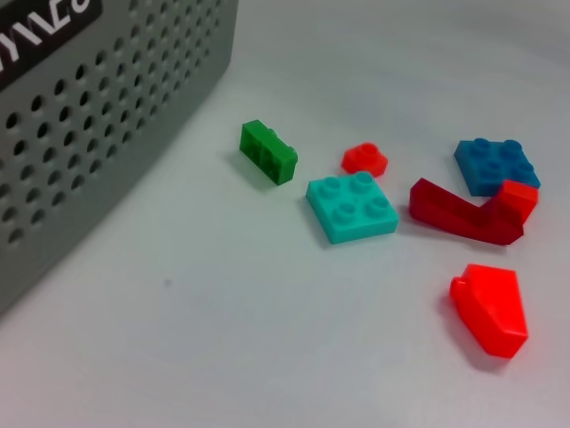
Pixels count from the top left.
Query: If I'm looking through this camera, how far away is the green block at pixel (274, 158)?
Result: 28.1 cm.
Query: How much length does the green block at pixel (274, 158) have?
Result: 3.4 cm.
